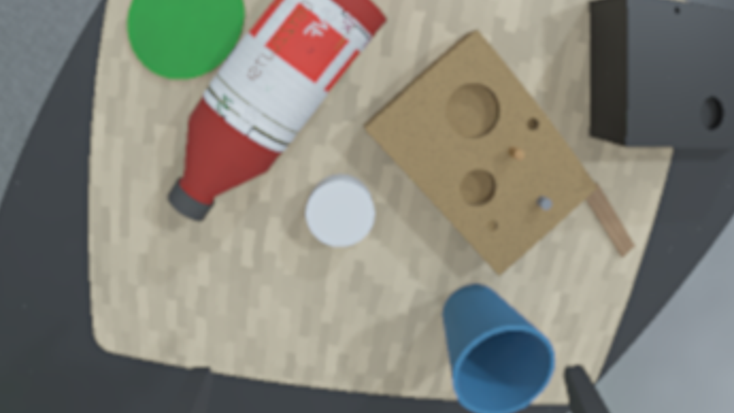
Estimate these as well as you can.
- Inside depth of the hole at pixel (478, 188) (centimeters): 1.1
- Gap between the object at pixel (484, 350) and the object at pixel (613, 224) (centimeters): 9.8
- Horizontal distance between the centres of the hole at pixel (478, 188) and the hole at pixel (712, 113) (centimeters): 18.0
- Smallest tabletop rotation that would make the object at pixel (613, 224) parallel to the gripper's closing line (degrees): 50
